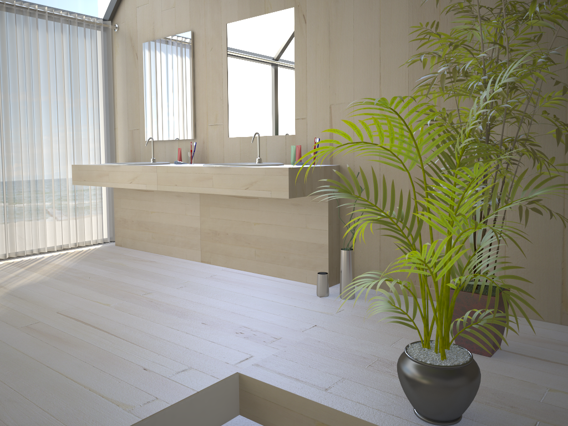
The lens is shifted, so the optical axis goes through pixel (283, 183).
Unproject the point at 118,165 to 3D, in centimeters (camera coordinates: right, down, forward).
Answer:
(-128, -14, 382)

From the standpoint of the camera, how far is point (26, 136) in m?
4.04

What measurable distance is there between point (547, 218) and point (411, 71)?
1.07m

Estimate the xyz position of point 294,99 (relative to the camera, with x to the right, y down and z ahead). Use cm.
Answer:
(7, -58, 338)

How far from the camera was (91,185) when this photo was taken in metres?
4.09

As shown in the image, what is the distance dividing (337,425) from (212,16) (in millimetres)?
3133

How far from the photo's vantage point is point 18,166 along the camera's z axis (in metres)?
4.01

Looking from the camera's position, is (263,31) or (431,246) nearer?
(431,246)

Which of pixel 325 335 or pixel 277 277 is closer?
pixel 325 335

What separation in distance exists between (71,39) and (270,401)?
377 cm

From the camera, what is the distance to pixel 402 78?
113 inches

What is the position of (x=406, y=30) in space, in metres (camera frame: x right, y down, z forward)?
(0.71, -0.88, 2.84)

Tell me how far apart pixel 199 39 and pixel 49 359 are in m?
2.68

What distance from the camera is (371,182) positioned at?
3.03m

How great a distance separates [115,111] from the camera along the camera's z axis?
475 centimetres

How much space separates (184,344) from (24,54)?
302 centimetres

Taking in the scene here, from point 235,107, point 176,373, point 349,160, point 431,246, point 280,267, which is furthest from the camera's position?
point 235,107

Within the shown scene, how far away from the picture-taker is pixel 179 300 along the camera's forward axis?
287 centimetres

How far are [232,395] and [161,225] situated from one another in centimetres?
246

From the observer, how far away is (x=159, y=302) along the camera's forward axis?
2.84m

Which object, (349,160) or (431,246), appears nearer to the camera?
(431,246)

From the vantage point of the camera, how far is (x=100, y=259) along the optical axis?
4038 millimetres

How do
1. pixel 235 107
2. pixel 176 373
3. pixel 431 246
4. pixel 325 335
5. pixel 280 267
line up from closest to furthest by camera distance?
pixel 431 246
pixel 176 373
pixel 325 335
pixel 280 267
pixel 235 107
